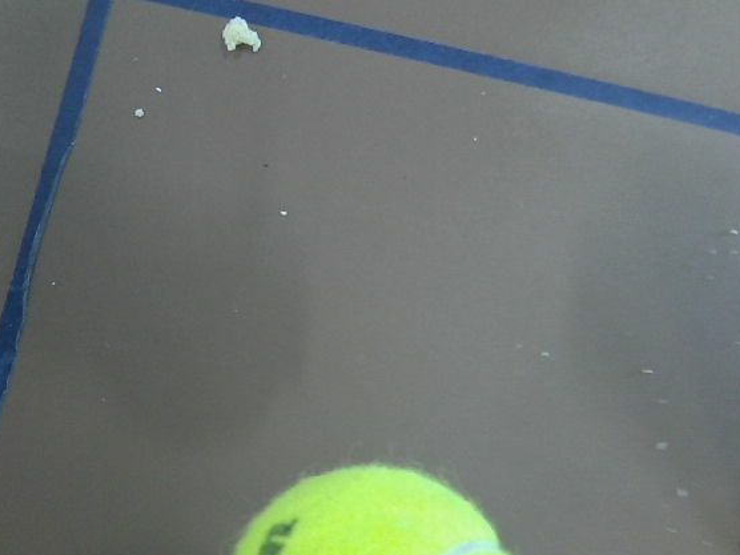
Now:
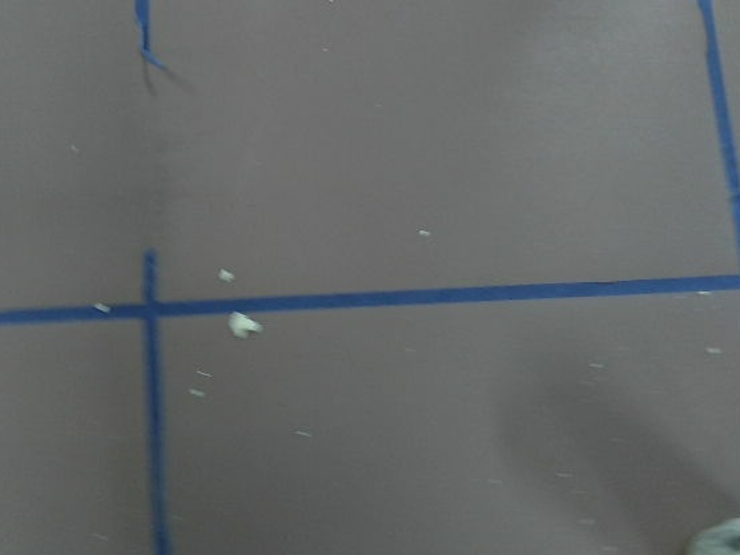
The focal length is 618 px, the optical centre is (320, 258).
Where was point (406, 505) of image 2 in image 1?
[412, 356]
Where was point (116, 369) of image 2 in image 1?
[31, 48]
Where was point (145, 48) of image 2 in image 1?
out of view
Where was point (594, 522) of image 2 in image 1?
[675, 450]
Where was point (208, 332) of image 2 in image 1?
[184, 33]
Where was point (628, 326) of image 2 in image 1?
out of view
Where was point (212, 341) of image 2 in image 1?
[186, 48]
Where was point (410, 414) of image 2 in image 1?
[450, 229]
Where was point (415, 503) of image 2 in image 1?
[426, 357]
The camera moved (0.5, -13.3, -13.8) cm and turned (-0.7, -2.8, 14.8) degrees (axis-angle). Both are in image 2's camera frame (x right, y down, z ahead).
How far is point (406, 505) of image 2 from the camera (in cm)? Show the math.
In image 1: (412, 356)
Lens distortion: small
Corrected for the turn = (412, 356) rotated by (0.7, 2.8, -14.8) degrees = (464, 318)
Shift in y = 318 - 505 = -187 px
Pixels from centre = 318 - 258 = 60 px
Depth = (focal length × move down - pixels from centre × move ahead) / shift = (618 × (-13.3) - 60 × (-13.8)) / (-187) = (-8219.4 - (-828)) / (-187) = -7391.4 / (-187) = 39.5 cm
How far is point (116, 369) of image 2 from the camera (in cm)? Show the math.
In image 1: (31, 48)
Lens distortion: small
Corrected for the turn = (31, 48) rotated by (0.7, 2.8, -14.8) degrees = (22, 120)
Shift in y = 120 - 369 = -249 px
Pixels from centre = 120 - 258 = -138 px
Depth = (focal length × move down - pixels from centre × move ahead) / shift = (618 × (-13.3) - (-138) × (-13.8)) / (-249) = (-8219.4 - 1904.4) / (-249) = -10123.8 / (-249) = 40.7 cm
